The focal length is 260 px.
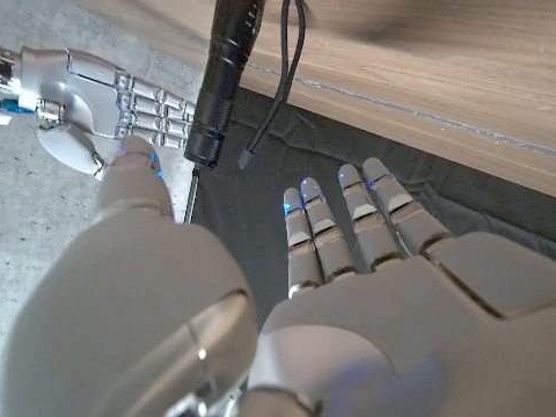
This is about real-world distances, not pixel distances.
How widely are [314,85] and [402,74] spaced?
19.8cm

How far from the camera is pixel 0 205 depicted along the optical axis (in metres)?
0.754

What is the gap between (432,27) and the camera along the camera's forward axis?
0.491ft

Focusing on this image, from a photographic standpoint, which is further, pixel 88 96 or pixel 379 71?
pixel 88 96

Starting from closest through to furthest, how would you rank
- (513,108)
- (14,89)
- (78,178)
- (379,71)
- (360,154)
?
(513,108) → (379,71) → (14,89) → (360,154) → (78,178)

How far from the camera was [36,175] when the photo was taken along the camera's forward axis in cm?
77.9

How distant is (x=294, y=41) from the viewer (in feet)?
0.903

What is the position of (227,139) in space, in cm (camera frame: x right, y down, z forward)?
(-16.7, -21.6, 91.4)

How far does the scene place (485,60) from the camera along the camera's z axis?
15.4cm

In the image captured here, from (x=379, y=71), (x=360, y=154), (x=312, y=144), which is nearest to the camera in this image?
(x=379, y=71)

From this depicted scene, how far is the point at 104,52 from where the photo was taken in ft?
2.542

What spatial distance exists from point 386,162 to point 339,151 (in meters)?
0.123

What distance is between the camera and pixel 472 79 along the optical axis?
0.183 meters

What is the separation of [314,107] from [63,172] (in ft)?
2.427

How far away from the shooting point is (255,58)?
0.413m

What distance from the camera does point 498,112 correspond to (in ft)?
0.699

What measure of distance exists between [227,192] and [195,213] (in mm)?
197

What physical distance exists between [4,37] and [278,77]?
0.640 m

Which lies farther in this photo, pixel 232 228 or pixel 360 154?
pixel 232 228

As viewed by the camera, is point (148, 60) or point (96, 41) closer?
point (96, 41)

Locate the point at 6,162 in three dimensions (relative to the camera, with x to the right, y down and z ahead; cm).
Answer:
(-67.5, -10.4, 73.2)

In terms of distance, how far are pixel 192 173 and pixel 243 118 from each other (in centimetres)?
31.1

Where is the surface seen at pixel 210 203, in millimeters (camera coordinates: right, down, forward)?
(-242, -16, 979)
